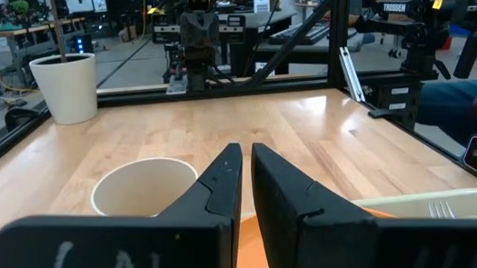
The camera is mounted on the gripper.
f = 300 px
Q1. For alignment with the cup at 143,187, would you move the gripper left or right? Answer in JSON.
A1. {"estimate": "left"}

